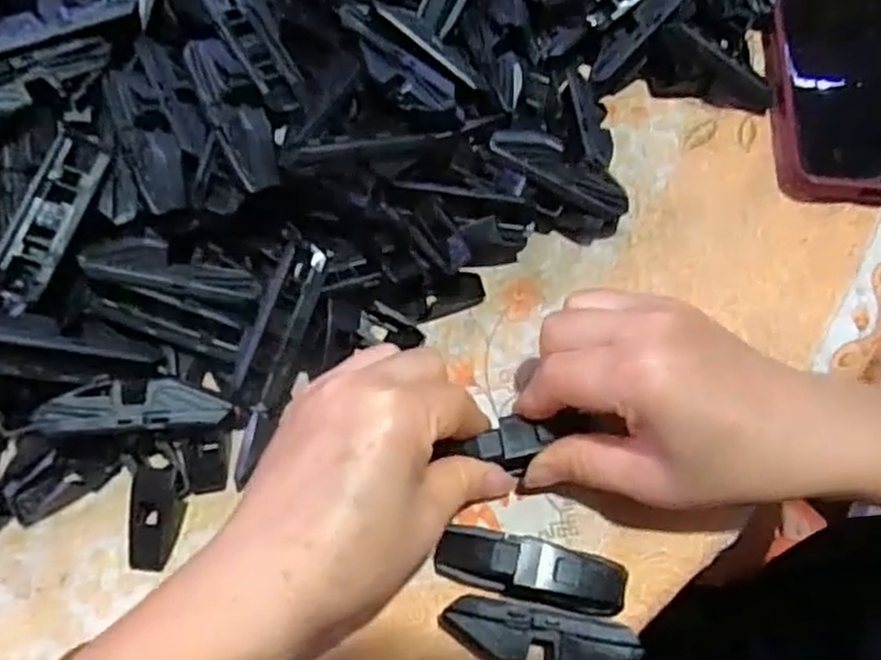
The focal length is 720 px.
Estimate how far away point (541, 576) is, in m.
0.27
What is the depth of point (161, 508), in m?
0.29
